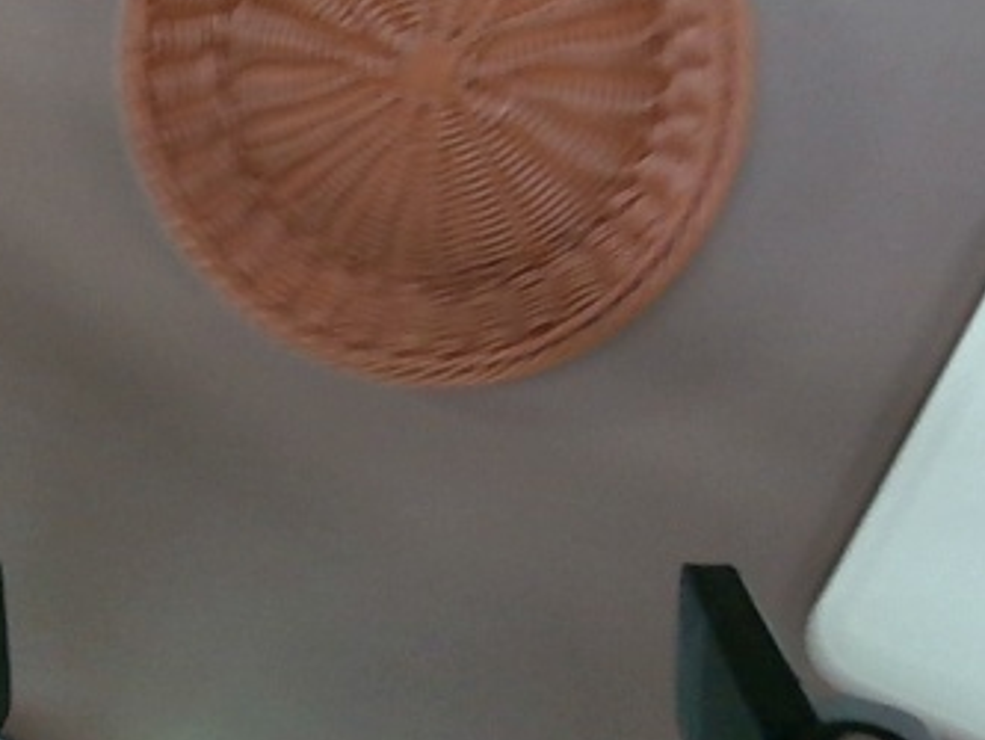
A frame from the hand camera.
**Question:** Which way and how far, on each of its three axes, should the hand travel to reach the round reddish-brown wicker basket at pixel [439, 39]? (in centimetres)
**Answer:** right: 1.6; up: 6.8; forward: 40.9

